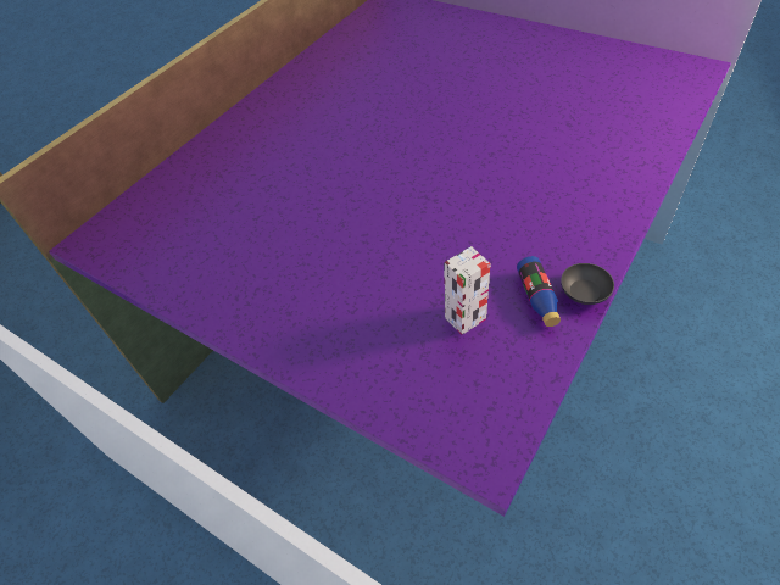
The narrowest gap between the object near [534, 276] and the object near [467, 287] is 8.9 cm.
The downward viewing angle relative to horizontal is 51°.
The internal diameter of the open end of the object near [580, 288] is 9.7 cm.
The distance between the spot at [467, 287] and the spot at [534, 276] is 19.1 cm.
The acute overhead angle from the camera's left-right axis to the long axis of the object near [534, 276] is 81°.
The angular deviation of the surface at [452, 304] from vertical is 0°.
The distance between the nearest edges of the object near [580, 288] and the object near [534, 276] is 2.0 cm.
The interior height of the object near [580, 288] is 2.7 cm.
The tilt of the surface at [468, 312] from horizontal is 90°.
